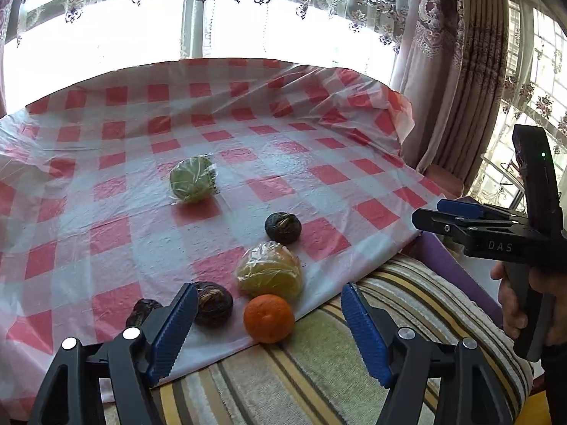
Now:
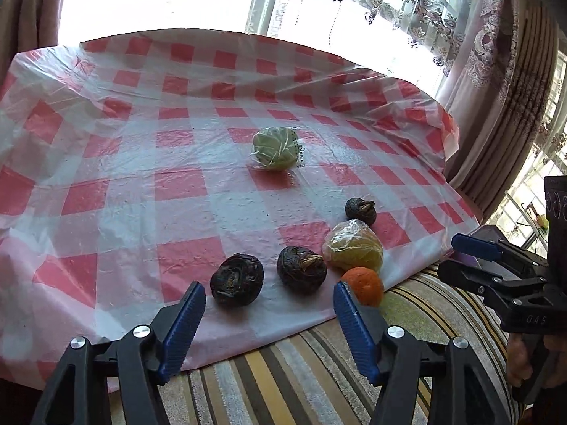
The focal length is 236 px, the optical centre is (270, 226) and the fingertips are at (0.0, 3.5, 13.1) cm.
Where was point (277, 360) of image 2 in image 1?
[183, 394]
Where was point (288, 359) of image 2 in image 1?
[191, 393]
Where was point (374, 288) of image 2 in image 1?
[277, 317]
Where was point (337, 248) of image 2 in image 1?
[243, 277]
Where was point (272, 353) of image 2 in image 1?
[181, 387]
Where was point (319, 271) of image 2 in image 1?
[221, 305]
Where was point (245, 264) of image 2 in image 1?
[144, 308]
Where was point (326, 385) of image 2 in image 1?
[221, 418]
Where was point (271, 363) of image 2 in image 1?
[178, 397]
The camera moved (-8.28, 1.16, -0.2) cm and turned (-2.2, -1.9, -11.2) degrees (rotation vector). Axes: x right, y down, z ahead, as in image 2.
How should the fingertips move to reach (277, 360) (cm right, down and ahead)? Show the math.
Same point in image 1: (183, 394)
Lens distortion: too large to triangulate
Estimated depth ≈ 13.5 cm
Right of the camera ≈ 0.5 cm
Down from the camera ≈ 8.7 cm
Offset = (right, down, depth) - fingertips = (0.5, 8.7, 13.5) - (0.0, 3.5, 13.1) = (0.5, 5.2, 0.4) cm
Between the fingers? no
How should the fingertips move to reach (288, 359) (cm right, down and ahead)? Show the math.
Same point in image 1: (191, 393)
Lens distortion: too large to triangulate
Estimated depth ≈ 13.5 cm
Right of the camera ≈ 1.2 cm
Down from the camera ≈ 8.6 cm
Offset = (right, down, depth) - fingertips = (1.2, 8.6, 13.5) - (0.0, 3.5, 13.1) = (1.2, 5.1, 0.4) cm
Between the fingers? no
